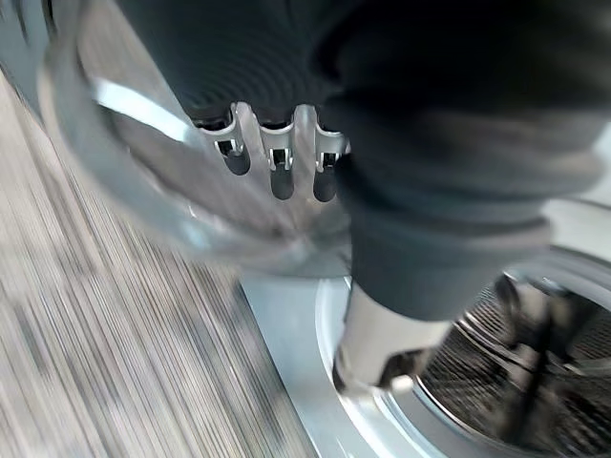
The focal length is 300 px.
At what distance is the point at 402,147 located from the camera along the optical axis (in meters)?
0.055

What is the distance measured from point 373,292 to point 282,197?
125 mm

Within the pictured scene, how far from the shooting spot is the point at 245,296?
0.585 m

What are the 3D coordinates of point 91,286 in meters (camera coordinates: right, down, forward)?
(-0.336, 0.061, 0.454)

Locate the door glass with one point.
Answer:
(181, 164)

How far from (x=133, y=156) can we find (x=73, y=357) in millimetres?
362

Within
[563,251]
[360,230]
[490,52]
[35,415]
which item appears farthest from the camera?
[35,415]

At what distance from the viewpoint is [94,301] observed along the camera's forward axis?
0.450 meters

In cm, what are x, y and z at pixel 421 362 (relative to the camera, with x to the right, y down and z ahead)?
(3.3, 3.5, 8.9)

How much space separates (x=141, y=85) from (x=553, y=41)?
22.3cm

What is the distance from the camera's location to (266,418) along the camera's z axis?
55.0 centimetres

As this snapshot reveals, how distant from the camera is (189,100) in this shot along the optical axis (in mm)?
87

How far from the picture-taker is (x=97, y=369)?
0.429m

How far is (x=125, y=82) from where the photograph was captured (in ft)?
0.626

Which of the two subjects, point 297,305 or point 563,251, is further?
point 297,305

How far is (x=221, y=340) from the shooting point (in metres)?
0.543

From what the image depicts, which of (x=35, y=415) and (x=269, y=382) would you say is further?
(x=269, y=382)

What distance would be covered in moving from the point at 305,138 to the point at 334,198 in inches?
2.41
